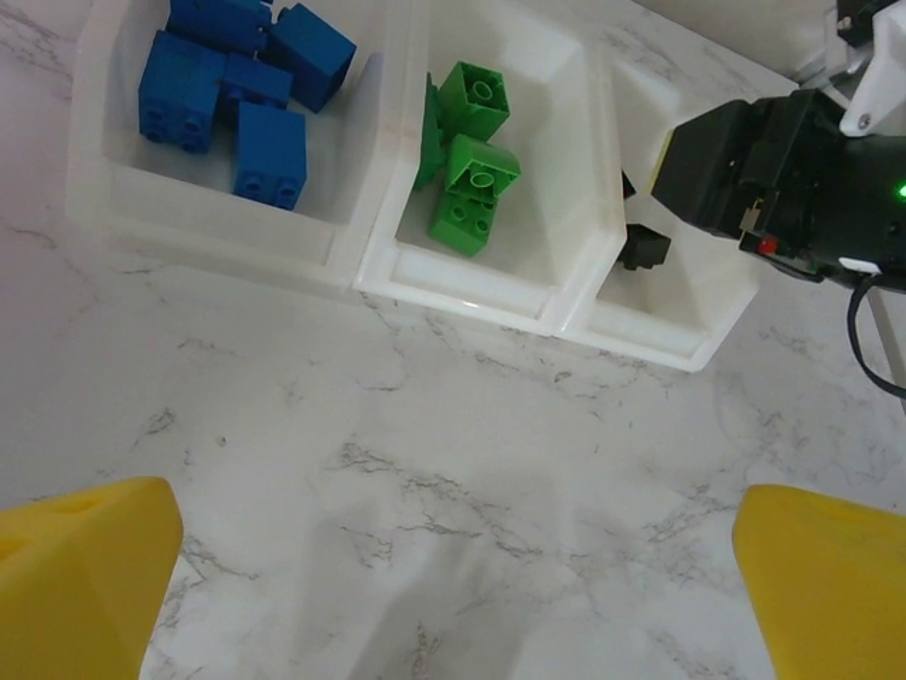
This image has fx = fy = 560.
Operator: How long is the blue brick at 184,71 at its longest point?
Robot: 0.048 meters
